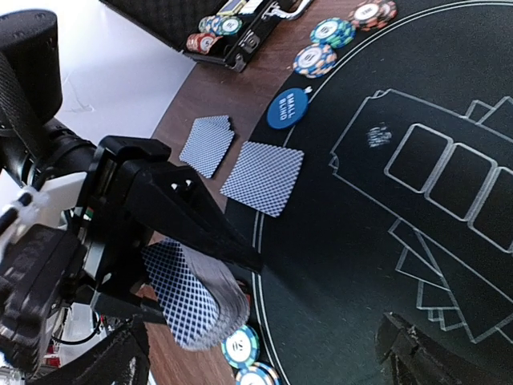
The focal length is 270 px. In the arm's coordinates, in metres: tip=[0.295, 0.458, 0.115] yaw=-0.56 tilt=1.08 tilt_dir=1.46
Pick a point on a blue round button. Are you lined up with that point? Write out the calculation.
Blue round button: at (287, 108)
Going straight down, the gripper lands at: (357, 325)
Gap right in the picture: about -0.034 m
Gap up in the picture: about 0.201 m
Picture right, in the arm's axes = (cos(yaw), sin(yaw)) = (cos(-0.56), sin(-0.56)) = (0.847, -0.531)
Picture up, in the arm's axes = (-sin(yaw), cos(yaw)) = (0.531, 0.847)
Move = gap right * picture right + gap up * picture up = -0.034 * (0.847, -0.531) + 0.201 * (0.531, 0.847) = (0.078, 0.188) m
Goal = tip + move = (0.295, 0.458) + (0.078, 0.188) = (0.373, 0.646) m
Length of the move = sqrt(0.078^2 + 0.188^2) = 0.204 m
Lined up (within 0.02 m)? 0.204 >= 0.02, so no
